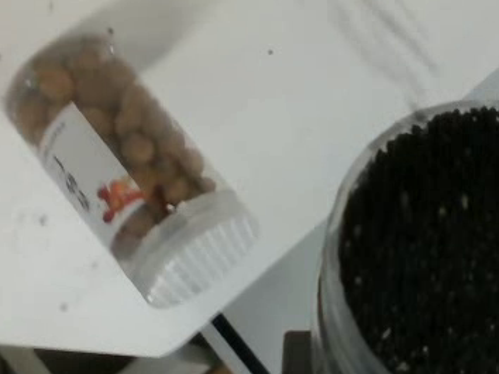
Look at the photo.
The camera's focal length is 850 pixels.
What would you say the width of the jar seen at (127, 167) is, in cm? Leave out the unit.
6.2
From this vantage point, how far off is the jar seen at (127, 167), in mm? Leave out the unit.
379
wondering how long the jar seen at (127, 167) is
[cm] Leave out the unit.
13.4
